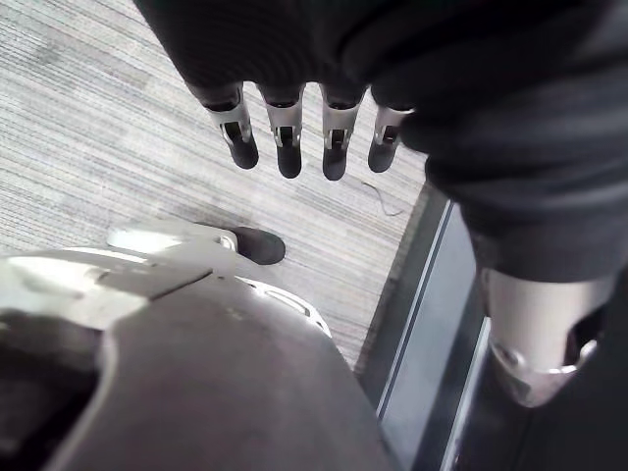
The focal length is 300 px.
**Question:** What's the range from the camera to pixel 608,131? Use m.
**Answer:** approximately 0.059 metres

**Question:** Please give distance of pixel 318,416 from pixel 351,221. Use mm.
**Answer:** approximately 532 millimetres

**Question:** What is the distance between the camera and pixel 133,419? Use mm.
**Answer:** approximately 64 millimetres

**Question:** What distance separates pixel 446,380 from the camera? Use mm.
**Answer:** approximately 530 millimetres

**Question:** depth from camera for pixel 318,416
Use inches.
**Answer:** approximately 3.6 inches

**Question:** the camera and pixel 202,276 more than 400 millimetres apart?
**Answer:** no

